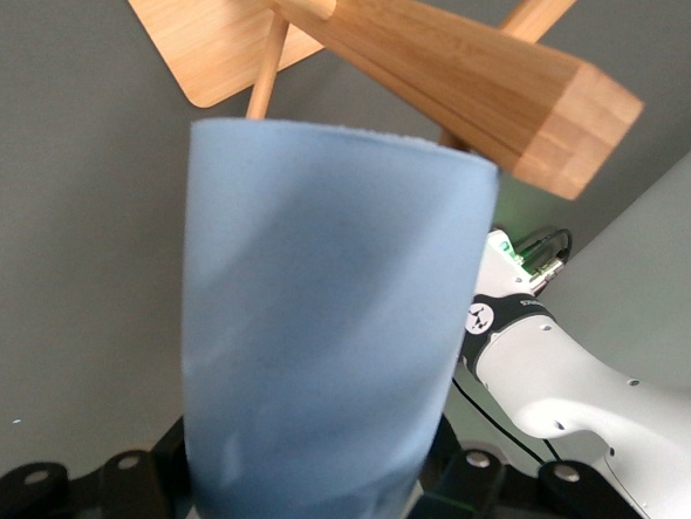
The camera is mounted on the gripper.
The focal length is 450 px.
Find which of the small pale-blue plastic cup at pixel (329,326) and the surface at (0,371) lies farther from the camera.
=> the surface at (0,371)
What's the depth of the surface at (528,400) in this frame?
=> 454 mm
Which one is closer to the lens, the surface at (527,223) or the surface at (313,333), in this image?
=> the surface at (313,333)
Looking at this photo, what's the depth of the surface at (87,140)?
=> 366 mm
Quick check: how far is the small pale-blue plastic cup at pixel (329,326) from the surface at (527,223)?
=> 604 mm
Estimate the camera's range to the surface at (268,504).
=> 104 mm
